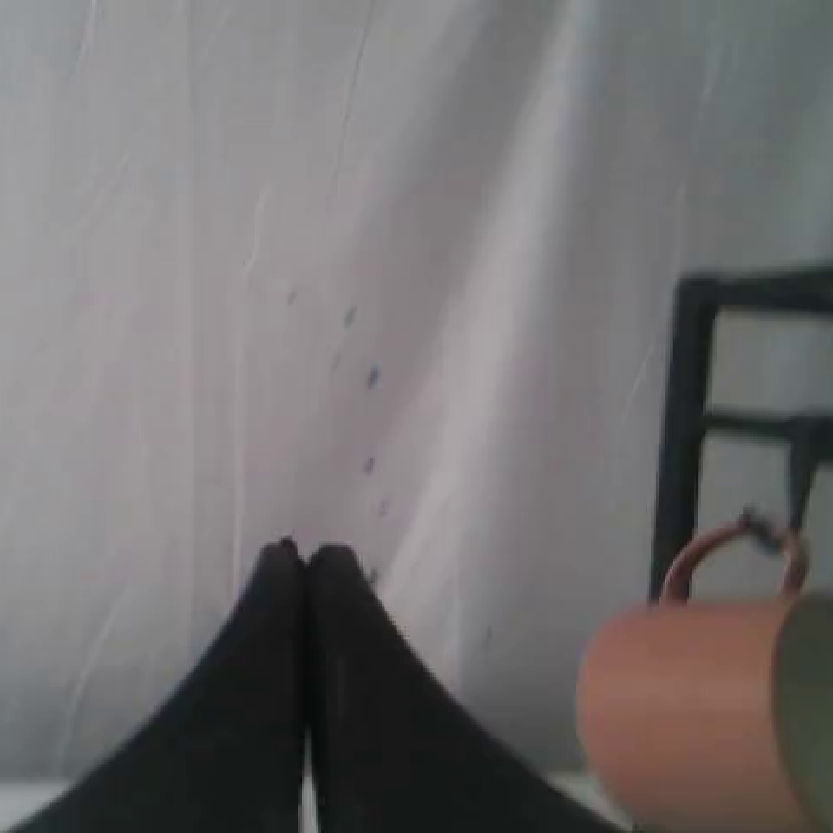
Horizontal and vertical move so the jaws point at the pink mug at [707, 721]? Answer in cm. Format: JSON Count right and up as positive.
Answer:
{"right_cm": 14.7, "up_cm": -15.3}
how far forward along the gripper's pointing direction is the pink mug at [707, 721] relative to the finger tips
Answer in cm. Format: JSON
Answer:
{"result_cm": 14.7}
